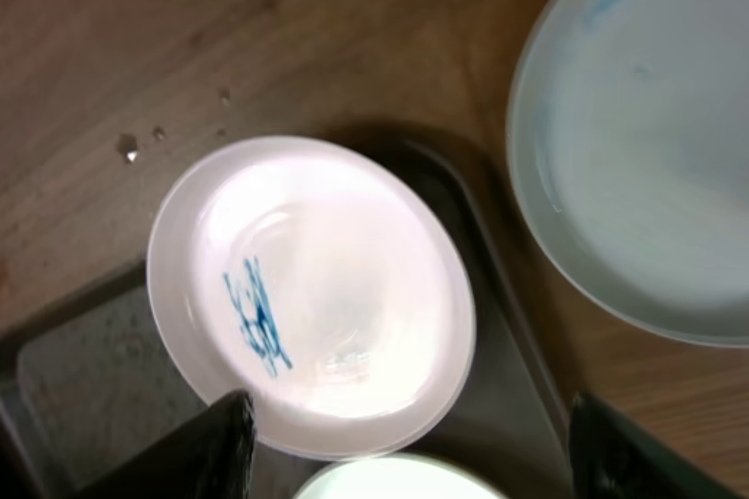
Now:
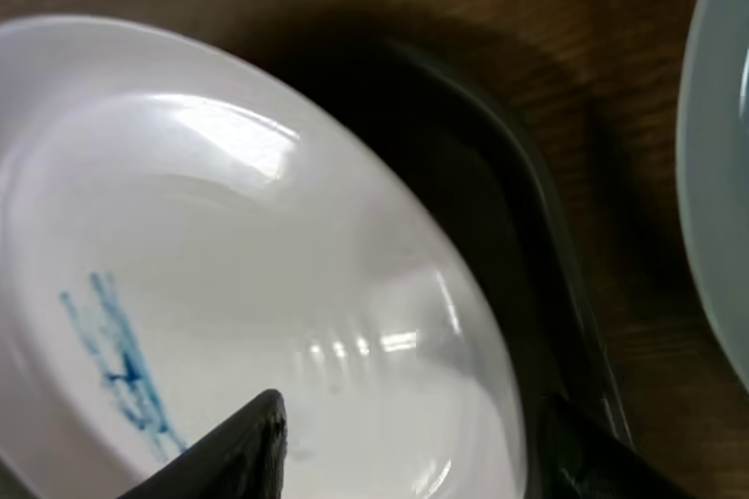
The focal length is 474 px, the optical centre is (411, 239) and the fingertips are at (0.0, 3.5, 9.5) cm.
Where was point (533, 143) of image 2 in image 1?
[462, 175]
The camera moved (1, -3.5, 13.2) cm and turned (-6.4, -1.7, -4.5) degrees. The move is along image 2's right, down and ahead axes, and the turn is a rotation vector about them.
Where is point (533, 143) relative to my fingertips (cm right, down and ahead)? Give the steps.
Same point in image 1: (462, 175)
Lens distortion: small
Corrected for the turn = (462, 175) rotated by (6.4, 1.7, 4.5) degrees = (485, 125)
Shift in x = 485 - 533 = -48 px
Pixels from centre = 485 - 411 = 74 px
Depth = (focal length × move right - pixels from centre × move ahead) / shift = (474 × 1 - 74 × 13.2) / (-48) = (474 - 976.8) / (-48) = -502.8 / (-48) = 10.5 cm
Right of the camera = (x - centre x) × depth / focal length = (533 - 411) × 10.5 / 474 = 2.7 cm
Down from the camera = (y - centre y) × depth / focal length = (143 - 239) × 10.5 / 474 = -2.1 cm
From the fingertips = (right, down, depth) - fingertips = (2.7, -2.1, 10.5) - (0.0, 3.5, 9.5) = (2.7, -5.6, 1.0) cm
Is that point where the fingertips would close? no
